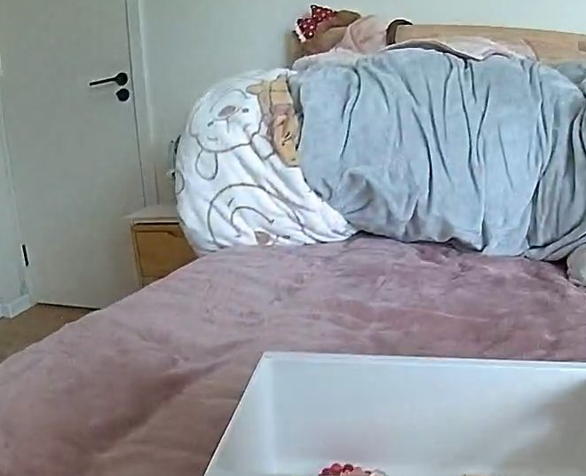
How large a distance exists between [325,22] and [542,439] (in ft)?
4.78

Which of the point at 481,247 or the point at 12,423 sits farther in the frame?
the point at 481,247

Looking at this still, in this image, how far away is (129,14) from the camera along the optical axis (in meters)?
1.93

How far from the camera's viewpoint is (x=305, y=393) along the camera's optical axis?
43.5 centimetres

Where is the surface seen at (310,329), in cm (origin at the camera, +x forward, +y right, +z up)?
(70.1, 2.3, -11.9)

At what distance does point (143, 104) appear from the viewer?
2009mm

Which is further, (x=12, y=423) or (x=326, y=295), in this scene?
(x=326, y=295)

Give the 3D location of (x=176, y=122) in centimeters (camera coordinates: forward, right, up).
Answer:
(198.4, -42.6, 44.0)

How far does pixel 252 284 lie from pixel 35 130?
187.0 centimetres

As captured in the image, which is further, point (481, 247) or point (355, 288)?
point (481, 247)

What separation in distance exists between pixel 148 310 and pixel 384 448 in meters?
0.40

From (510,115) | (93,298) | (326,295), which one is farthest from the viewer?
(93,298)

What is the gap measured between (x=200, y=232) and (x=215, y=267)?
21.0 centimetres

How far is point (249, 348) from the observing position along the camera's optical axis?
0.64m

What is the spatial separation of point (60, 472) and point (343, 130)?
2.706 ft

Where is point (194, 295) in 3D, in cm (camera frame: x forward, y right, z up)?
(78.7, -14.4, -8.2)

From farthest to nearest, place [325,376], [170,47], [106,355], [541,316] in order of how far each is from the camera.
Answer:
[170,47]
[541,316]
[106,355]
[325,376]

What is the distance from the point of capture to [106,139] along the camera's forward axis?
212.1 centimetres

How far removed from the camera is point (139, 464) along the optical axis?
42.0 centimetres

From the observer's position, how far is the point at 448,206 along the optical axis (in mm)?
1035

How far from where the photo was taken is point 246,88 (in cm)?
117.6

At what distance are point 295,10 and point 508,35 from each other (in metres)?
0.68

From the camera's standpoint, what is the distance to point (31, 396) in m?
0.48
